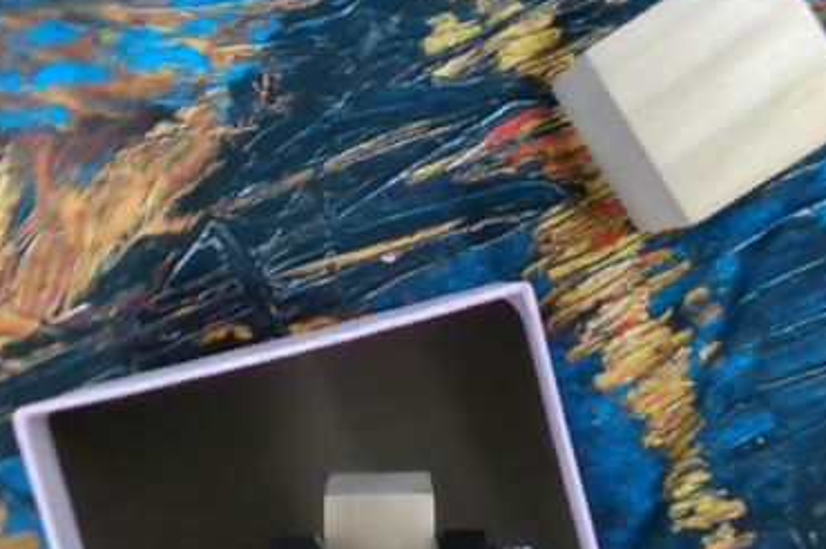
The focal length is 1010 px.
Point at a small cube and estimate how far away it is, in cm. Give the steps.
Position in the image: (713, 92)
Endpoints: (598, 162), (820, 23)
Size in the image = sqrt((820 - 598)**2 + (162 - 23)**2) = 262 px
Actual size ~ 7.6 cm
Depth = focal length * actual size / size in the image = 1010 * 7.6 / 262 = 29.3 cm
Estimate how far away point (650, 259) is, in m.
0.34
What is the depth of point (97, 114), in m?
0.34
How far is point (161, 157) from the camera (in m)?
0.34
